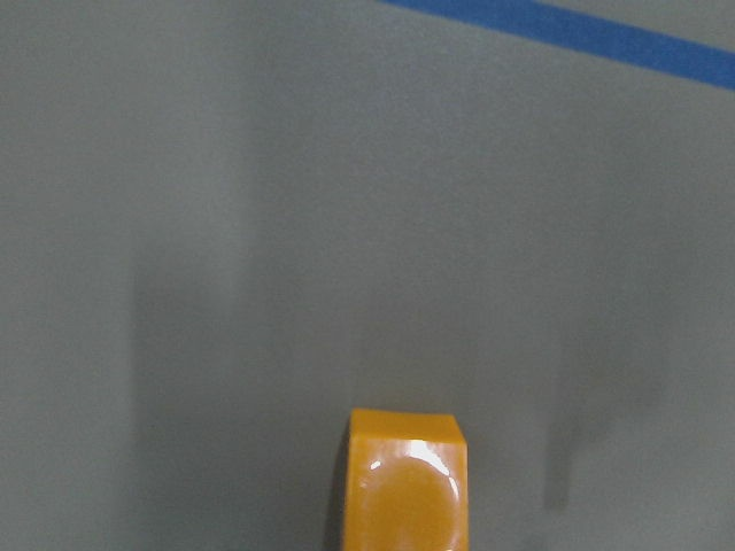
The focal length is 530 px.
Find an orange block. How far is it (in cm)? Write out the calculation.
Position in the image: (407, 467)
Edges: (347, 479), (466, 479)
Span in the image = 466 − 347 = 119 px
Real span ≈ 3.1 cm
Depth = focal length × real span ÷ span in the image = 530 × 3.1 ÷ 119 = 13.8 cm
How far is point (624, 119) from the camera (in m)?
0.151
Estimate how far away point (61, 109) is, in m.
0.147
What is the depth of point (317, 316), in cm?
15.6
